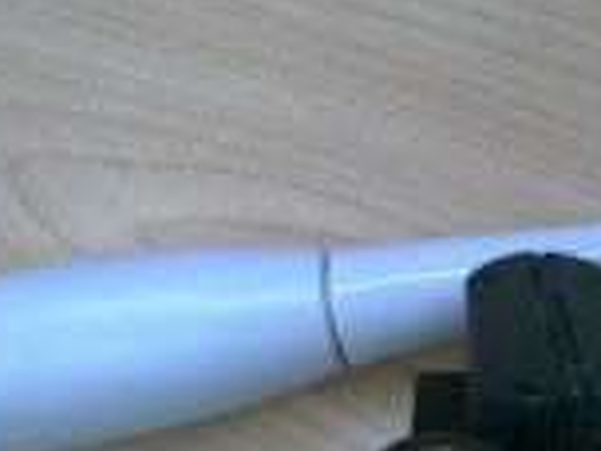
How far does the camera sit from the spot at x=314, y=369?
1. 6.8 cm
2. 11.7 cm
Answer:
2. 11.7 cm
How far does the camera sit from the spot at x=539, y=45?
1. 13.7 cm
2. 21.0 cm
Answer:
1. 13.7 cm
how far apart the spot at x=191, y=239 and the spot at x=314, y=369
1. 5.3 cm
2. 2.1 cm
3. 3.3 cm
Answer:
3. 3.3 cm
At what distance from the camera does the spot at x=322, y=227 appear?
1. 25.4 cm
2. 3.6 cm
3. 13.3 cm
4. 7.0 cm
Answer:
3. 13.3 cm
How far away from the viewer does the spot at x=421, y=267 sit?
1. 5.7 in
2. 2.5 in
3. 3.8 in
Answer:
3. 3.8 in
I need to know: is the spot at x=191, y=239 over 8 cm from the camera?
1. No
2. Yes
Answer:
2. Yes
